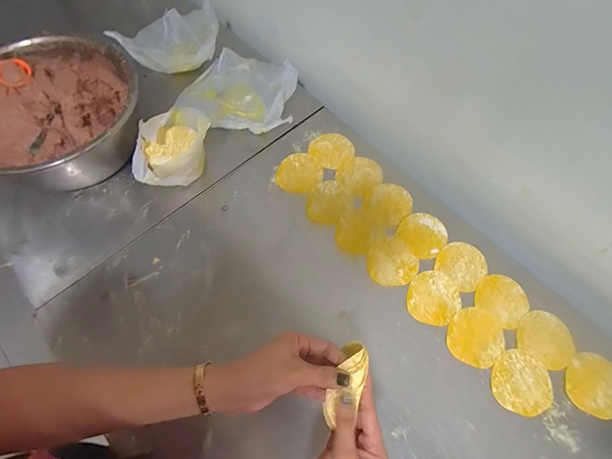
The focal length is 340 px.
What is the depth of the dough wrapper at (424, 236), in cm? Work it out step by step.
Edges: (405, 218), (439, 252)
Actual size ≈ 8.1 cm
Size in the image = √((439 − 405)² + (252 − 218)²) = 48 px
Distance = focal length × actual size / size in the image = 340 × 8.1 / 48 = 57.4 cm
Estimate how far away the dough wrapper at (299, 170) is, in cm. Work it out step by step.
Edges: (275, 174), (323, 173)
Actual size ≈ 8.7 cm
Size in the image = √((323 − 275)² + (174 − 173)²) = 48 px
Distance = focal length × actual size / size in the image = 340 × 8.7 / 48 = 61.6 cm
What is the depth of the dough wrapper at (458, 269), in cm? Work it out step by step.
Edges: (442, 248), (480, 281)
Actual size ≈ 8.1 cm
Size in the image = √((480 − 442)² + (281 − 248)²) = 50 px
Distance = focal length × actual size / size in the image = 340 × 8.1 / 50 = 55.1 cm
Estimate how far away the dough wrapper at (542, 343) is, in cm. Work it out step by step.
Edges: (520, 319), (573, 357)
Actual size ≈ 9.6 cm
Size in the image = √((573 − 520)² + (357 − 319)²) = 65 px
Distance = focal length × actual size / size in the image = 340 × 9.6 / 65 = 50.2 cm
